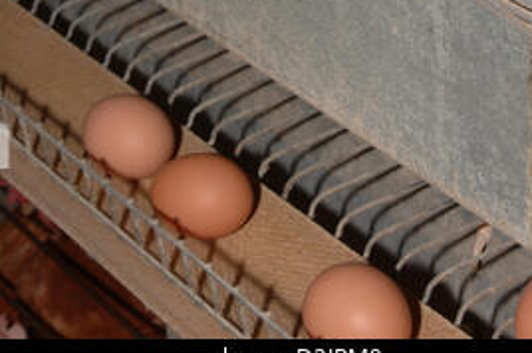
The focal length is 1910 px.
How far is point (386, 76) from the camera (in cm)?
84.4
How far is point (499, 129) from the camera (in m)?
0.795
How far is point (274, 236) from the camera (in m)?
1.004
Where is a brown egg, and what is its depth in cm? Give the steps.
Pixel: (356, 306)
Edge pixels: (304, 300), (409, 312)
Span in the image = √((409 - 304)² + (312 - 300)²) = 106 px
Actual span ≈ 5.2 cm
Distance from the camera = focal length × actual span / span in the image = 1910 × 5.2 / 106 = 93.7 cm
